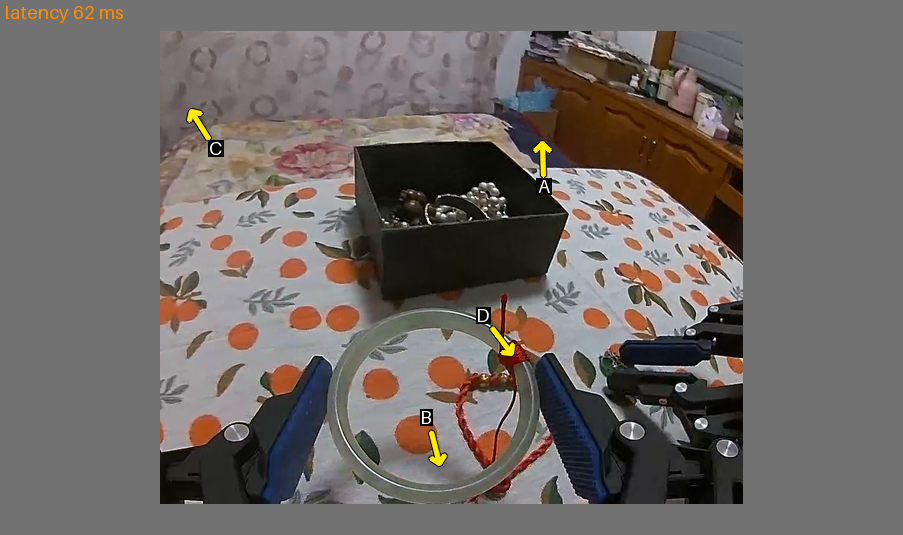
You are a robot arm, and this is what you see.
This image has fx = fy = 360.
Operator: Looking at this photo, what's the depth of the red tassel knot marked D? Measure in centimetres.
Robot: 12.1 cm.
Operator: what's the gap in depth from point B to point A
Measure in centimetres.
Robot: 112.8 cm.
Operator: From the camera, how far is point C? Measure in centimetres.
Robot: 147.5 cm.
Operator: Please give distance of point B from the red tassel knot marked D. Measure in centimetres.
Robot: 7.6 cm.
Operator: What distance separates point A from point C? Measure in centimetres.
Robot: 186.8 cm.
